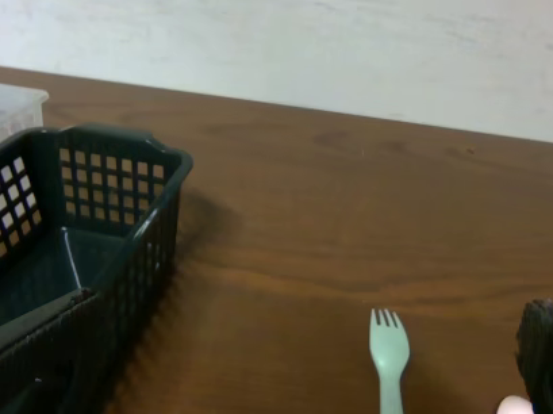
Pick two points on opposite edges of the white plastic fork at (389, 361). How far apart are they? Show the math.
Physical size ≈ 2.1 cm
Edges: (373, 361), (407, 361)
Apparent size = 407 − 373 = 34 px
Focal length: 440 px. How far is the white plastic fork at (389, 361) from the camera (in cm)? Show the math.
Depth = focal length × physical size / apparent size = 440 × 2.1 / 34 = 27.2 cm
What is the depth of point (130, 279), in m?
0.246
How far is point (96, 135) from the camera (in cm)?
31.0
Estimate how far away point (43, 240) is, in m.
0.335
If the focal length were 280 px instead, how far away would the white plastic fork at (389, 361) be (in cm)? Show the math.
Depth = focal length × physical size / apparent size = 280 × 2.1 / 34 = 17.3 cm
